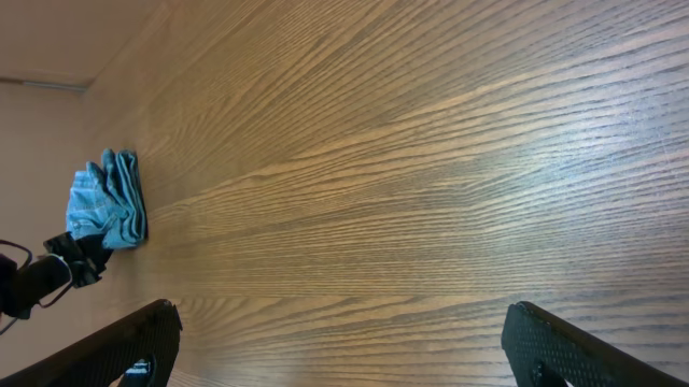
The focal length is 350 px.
How long is the jeans at pixel <106, 211> at its longest point (cm)? Roughly is fine. Write numbers in words. Nineteen centimetres
How far does the jeans at pixel <106, 211> lie from the point of view of this shot (cm)? Roughly is fine. Write numbers in words. Sixty-five centimetres
